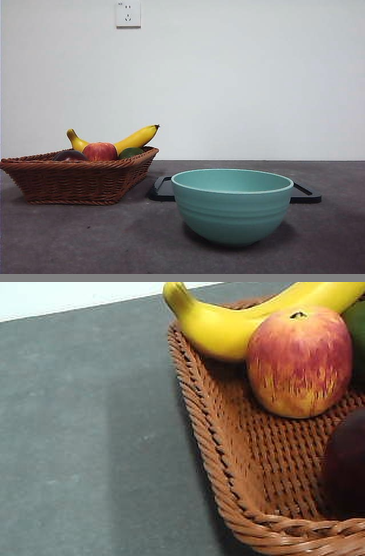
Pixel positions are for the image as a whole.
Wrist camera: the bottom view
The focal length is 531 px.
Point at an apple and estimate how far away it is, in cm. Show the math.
Pixel: (301, 361)
Opposite edges: (293, 308), (307, 417)
Size in pixels = √((307 − 293)² + (417 − 308)²) = 110 px
Real size ≈ 7.4 cm
Depth = focal length × real size ÷ size in pixels = 531 × 7.4 ÷ 110 = 35.7 cm
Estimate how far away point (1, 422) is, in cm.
47.2
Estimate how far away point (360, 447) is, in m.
0.255
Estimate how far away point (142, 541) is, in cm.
31.3
